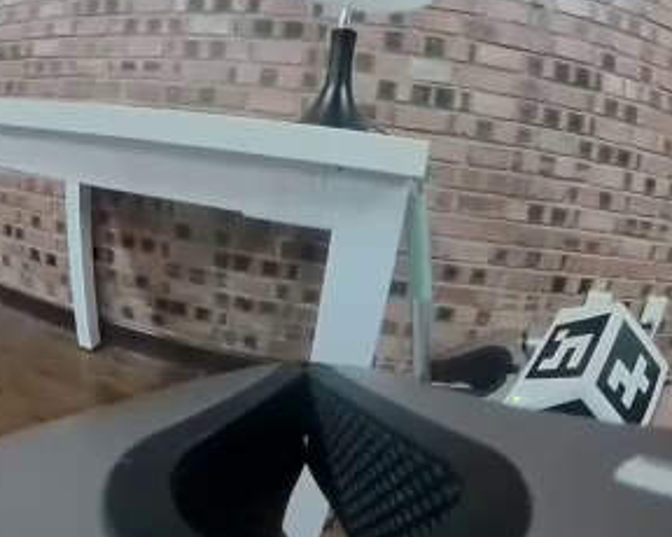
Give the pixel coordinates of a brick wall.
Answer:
[649,61]

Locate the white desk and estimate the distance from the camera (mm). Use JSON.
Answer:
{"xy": [138, 150], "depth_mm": 234}

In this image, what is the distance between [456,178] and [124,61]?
0.927 metres

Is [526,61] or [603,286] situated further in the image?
[603,286]

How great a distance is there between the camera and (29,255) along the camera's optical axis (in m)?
0.956

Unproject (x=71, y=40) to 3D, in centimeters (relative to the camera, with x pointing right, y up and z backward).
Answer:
(-75.7, 61.9, -69.5)

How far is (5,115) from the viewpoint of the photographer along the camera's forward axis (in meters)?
0.209

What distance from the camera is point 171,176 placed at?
248 millimetres

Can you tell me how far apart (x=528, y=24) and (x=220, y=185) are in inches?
34.90

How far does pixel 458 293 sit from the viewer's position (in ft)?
3.102

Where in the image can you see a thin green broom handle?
(421, 272)

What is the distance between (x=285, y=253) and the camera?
912 mm

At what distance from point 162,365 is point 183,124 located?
1.019 m

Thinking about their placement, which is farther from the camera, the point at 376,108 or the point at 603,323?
the point at 376,108

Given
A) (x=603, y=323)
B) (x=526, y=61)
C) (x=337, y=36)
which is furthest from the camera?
(x=526, y=61)

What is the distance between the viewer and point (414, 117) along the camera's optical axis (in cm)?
77.9

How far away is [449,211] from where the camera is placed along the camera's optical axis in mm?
862

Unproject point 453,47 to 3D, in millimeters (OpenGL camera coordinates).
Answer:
(294, 508, -712)

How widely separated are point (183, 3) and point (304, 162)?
2.676ft

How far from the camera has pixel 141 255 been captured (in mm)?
930
